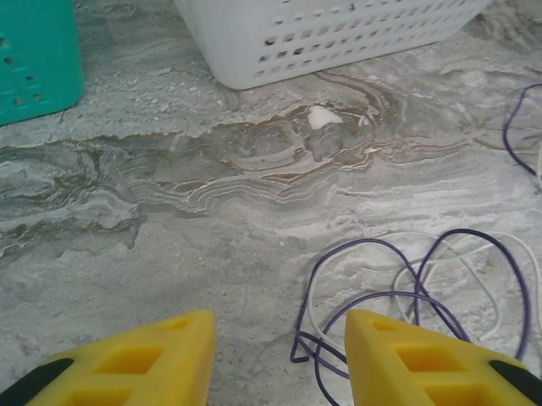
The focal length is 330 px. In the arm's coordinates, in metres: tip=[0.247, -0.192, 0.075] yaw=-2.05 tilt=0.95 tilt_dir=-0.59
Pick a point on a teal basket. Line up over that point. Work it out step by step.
Teal basket: pixel (42, 82)
Where the gripper would land: (259, 348)
Offset right in the picture ~ -0.110 m
Offset up in the picture ~ 0.111 m
Picture right, in the arm's axes = (cos(yaw), sin(yaw)) = (cos(-2.05), sin(-2.05)) = (-0.461, -0.887)
Picture up, in the arm's axes = (-sin(yaw), cos(yaw)) = (0.887, -0.461)
Move = offset right * picture right + offset up * picture up = -0.110 * (-0.461, -0.887) + 0.111 * (0.887, -0.461) = (0.149, 0.046) m
New position = tip + move = (0.247, -0.192) + (0.149, 0.046) = (0.396, -0.146) m
Distance to move = sqrt(0.149**2 + 0.046**2) = 0.156 m
Lined up to begin with (within 0.02 m)? 0.156 >= 0.02, so no
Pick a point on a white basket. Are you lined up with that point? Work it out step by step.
White basket: pixel (255, 42)
Where the gripper would land: (259, 348)
Offset right in the picture ~ -0.011 m
Offset up in the picture ~ 0.131 m
Picture right, in the arm's axes = (cos(yaw), sin(yaw)) = (cos(-2.05), sin(-2.05)) = (-0.461, -0.887)
Picture up, in the arm's axes = (-sin(yaw), cos(yaw)) = (0.887, -0.461)
Move = offset right * picture right + offset up * picture up = -0.011 * (-0.461, -0.887) + 0.131 * (0.887, -0.461) = (0.121, -0.051) m
New position = tip + move = (0.247, -0.192) + (0.121, -0.051) = (0.368, -0.243) m
Distance to move = sqrt(0.121**2 + (-0.051)**2) = 0.131 m
Lined up (within 0.02 m)? 0.131 >= 0.02, so no
